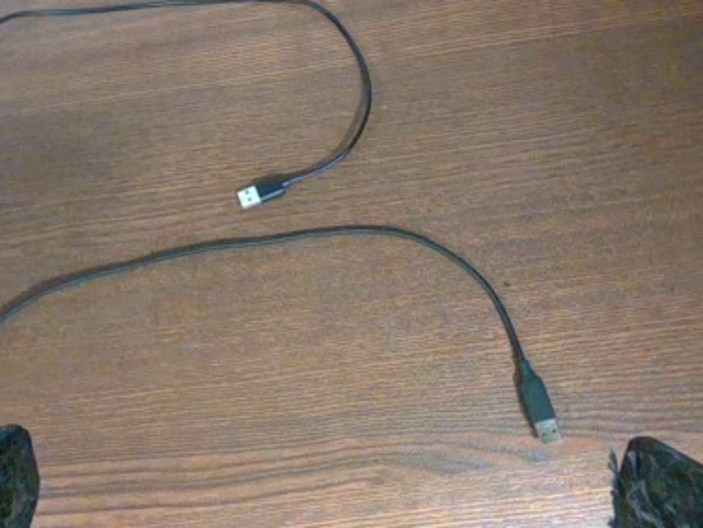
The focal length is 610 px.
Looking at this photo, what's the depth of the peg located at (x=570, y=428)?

This photo doesn't show any peg.

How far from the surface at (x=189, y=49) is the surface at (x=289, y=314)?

About 206 mm

